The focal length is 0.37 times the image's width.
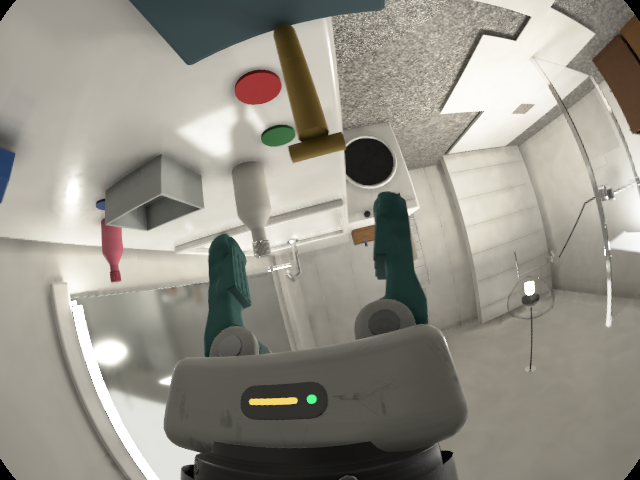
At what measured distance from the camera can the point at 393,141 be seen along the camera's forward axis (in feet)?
6.046

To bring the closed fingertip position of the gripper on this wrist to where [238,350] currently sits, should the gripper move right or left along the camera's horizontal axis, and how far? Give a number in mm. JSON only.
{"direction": "left", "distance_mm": 18}

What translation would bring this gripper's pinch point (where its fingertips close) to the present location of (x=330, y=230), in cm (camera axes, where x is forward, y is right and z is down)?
(153.1, 8.3, -6.1)

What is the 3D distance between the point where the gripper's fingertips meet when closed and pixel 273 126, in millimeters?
267

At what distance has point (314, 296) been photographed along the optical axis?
11.281 feet

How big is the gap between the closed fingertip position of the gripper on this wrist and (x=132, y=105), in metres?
0.261

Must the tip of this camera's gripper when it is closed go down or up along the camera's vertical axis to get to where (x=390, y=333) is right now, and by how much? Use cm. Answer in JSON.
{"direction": "down", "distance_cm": 2.7}

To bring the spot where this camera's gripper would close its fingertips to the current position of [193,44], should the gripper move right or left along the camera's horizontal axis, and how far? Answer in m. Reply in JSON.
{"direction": "left", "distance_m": 0.082}

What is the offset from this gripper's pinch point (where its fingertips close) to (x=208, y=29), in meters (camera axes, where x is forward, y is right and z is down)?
(-0.022, -0.068, -0.138)

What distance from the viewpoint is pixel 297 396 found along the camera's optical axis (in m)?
0.039

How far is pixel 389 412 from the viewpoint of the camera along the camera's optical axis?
33 mm

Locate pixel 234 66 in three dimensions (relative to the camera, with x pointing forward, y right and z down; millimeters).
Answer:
(188, -90, -183)

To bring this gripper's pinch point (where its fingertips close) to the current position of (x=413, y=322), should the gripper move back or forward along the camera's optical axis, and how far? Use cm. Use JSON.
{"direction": "back", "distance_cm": 6.2}

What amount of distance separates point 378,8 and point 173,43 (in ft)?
0.493

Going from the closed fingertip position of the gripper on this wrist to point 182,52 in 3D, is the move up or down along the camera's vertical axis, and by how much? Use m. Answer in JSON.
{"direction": "up", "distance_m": 0.131}

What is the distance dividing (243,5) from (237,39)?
1.20 inches

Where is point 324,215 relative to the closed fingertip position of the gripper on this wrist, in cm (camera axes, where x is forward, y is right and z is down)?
(96.5, 2.9, -10.8)

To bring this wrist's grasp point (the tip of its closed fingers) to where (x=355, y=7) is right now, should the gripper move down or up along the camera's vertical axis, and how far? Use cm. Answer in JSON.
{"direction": "up", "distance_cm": 16.1}

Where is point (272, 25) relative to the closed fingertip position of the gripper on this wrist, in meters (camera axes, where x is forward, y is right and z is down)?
(-0.009, -0.026, -0.147)

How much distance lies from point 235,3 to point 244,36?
0.102 ft
